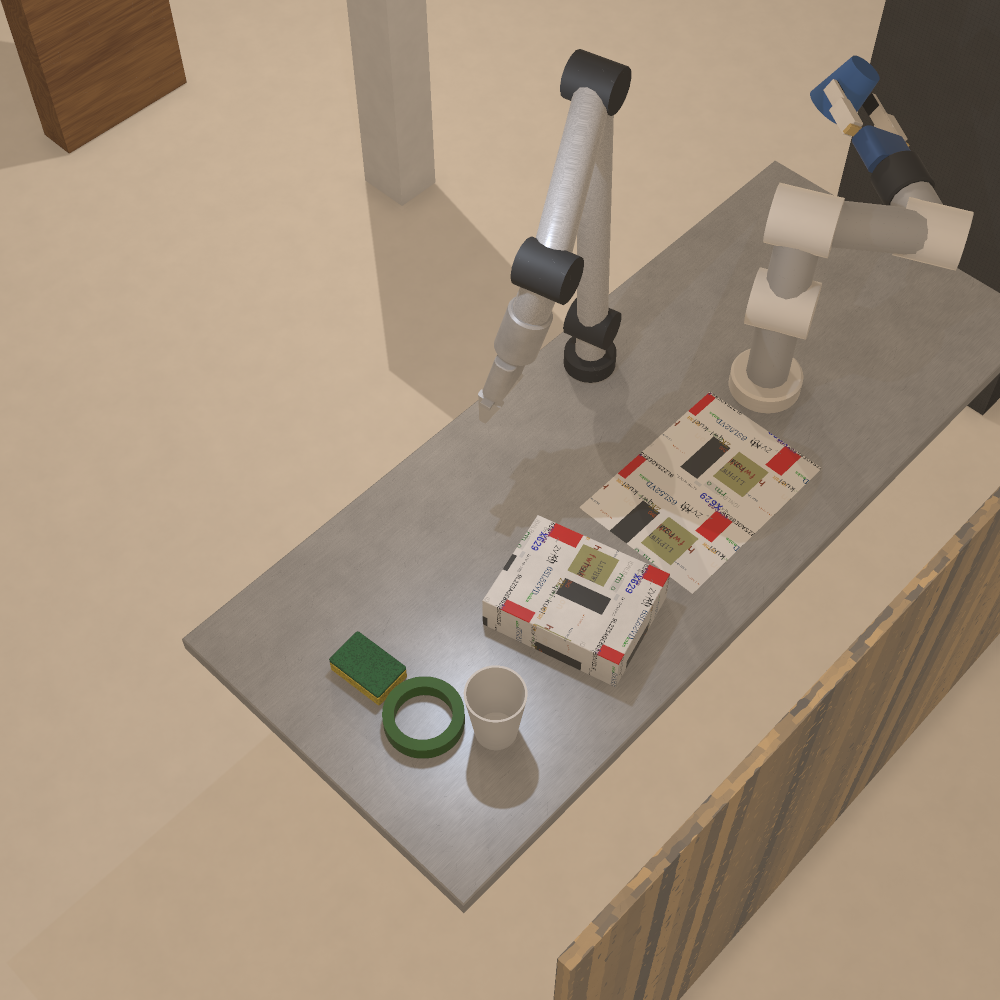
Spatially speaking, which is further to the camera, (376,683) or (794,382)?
(794,382)

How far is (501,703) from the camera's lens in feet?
6.211

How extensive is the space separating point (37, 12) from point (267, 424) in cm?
108.7

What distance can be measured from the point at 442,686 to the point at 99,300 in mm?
1757

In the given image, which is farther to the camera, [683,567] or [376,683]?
[683,567]

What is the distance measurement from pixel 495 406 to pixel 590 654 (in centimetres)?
34.4

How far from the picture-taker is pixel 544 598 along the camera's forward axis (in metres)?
1.941

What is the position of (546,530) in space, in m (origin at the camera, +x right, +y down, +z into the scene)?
(0.064, 0.042, 2.004)

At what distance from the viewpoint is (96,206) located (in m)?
3.472

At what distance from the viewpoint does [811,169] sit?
3.538 metres

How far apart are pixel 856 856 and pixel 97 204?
2.255m

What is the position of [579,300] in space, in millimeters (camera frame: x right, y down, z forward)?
(115, -288, 2114)

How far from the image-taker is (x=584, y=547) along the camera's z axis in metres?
1.987

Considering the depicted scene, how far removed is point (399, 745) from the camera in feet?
6.119

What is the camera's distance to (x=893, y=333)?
229.2 cm

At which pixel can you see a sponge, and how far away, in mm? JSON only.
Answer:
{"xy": [368, 667], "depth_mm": 1921}

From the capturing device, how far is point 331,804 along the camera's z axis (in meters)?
2.598

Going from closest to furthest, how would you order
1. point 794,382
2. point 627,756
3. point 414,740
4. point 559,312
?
point 414,740 < point 794,382 < point 627,756 < point 559,312
